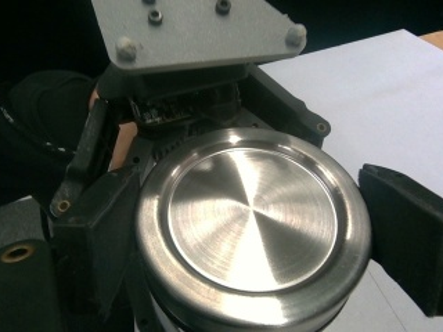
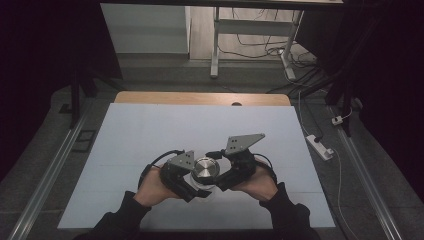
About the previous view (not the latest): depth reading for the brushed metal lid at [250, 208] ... 8 cm.
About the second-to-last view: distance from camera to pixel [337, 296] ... 7 cm.
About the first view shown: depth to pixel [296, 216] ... 8 cm.
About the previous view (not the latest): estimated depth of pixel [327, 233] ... 8 cm.
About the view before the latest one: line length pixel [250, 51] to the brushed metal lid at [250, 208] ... 5 cm.
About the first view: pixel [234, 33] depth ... 9 cm.
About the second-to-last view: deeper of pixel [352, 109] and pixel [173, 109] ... Pixel [352, 109].
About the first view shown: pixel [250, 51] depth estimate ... 9 cm.
